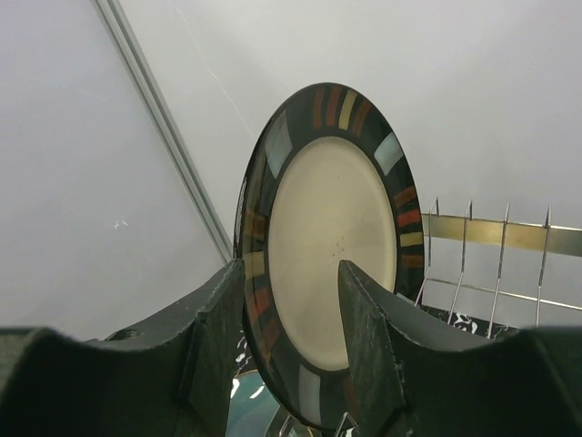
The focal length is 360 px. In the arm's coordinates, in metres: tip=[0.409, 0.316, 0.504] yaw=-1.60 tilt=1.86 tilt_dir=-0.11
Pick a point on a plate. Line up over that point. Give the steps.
Plate: pixel (328, 191)
Spot straight below the gripper: (342, 413)
Offset right in the picture ≈ 0.020 m, after correcting for the viewing angle (in raw pixels, the point is left of the landing spot)
Offset up in the picture ≈ 0.099 m
Picture right, in the arm's axes = (cos(yaw), sin(yaw)) = (cos(-1.60), sin(-1.60)) = (-0.029, -1.000)
Picture up, in the arm's axes = (-sin(yaw), cos(yaw)) = (1.000, -0.029)
Move = offset right · picture right + offset up · picture up = 0.020 · (-0.029, -1.000) + 0.099 · (1.000, -0.029) = (0.098, -0.023) m
Target = tip + move = (0.409, 0.316) + (0.098, -0.023) = (0.507, 0.293) m
Length of the move = √(0.098² + (-0.023)²) = 0.101 m
Lined up to begin with (within 0.02 m)? 0.101 ≥ 0.02, so no
